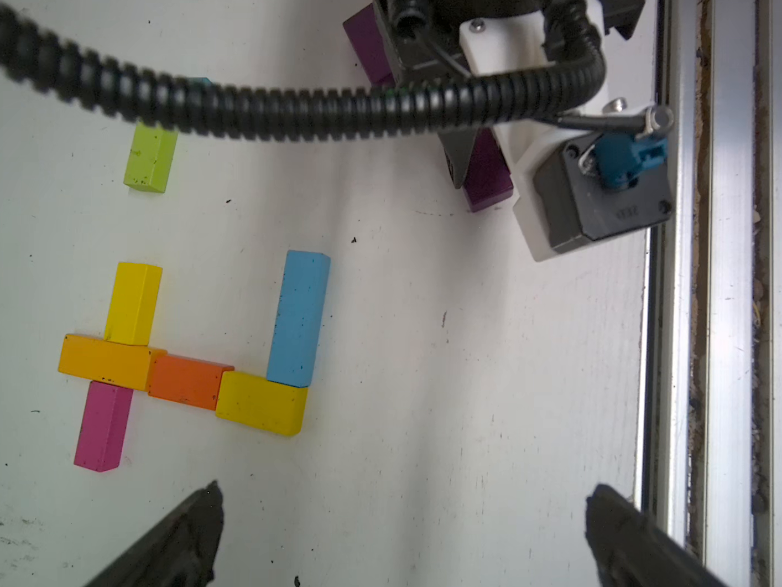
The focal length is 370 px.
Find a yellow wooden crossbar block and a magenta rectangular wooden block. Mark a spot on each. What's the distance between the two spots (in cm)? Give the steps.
Yellow wooden crossbar block: pixel (135, 304), depth: about 29.1 cm
Magenta rectangular wooden block: pixel (104, 424), depth: about 28.3 cm
Offset across the image: about 8.8 cm
Depth offset = 29.1 - 28.3 = 0.8 cm
Straight-line distance = sqrt(offset across the image^2 + depth offset^2) = sqrt(8.8^2 + 0.8^2) = 8.8 cm
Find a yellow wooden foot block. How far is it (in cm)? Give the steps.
Pixel: (261, 403)
Opposite edges: (219, 392), (304, 414)
Size in the image = sqrt((304 - 219)^2 + (414 - 392)^2) = 88 px
Actual size: about 6.4 cm
Depth = focal length * actual size / size in the image = 370 * 6.4 / 88 = 26.9 cm
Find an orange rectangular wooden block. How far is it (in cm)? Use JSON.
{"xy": [189, 382], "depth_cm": 27.0}
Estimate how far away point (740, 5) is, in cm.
22.9
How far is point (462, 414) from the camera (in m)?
0.236
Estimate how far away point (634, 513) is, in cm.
8.0
